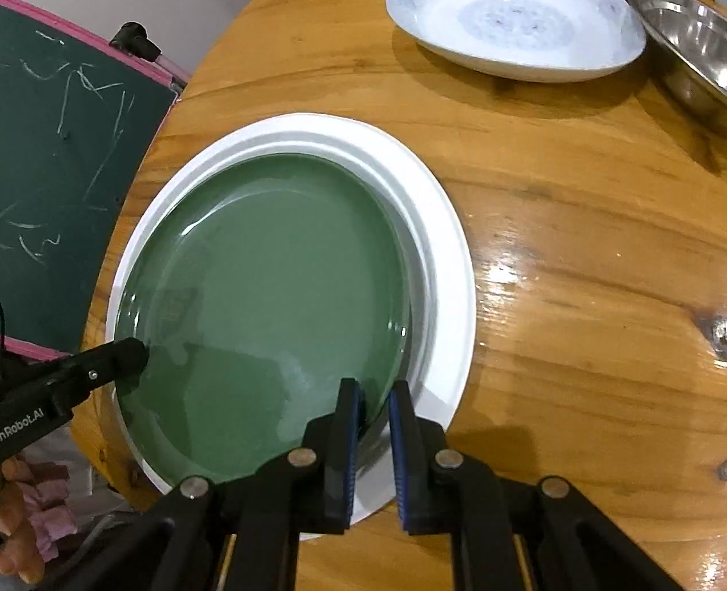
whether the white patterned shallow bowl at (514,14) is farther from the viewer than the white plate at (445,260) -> Yes
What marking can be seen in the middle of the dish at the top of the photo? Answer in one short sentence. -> It has a pale bluish decorative pattern in its middle.
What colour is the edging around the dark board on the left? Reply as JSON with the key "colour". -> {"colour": "pink"}
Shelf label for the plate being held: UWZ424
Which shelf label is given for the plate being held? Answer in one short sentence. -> The shelf label for the plate is UWZ424.
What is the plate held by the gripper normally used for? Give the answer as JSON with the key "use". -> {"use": "serving or eating food"}
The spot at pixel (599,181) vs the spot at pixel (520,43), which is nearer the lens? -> The spot at pixel (599,181)
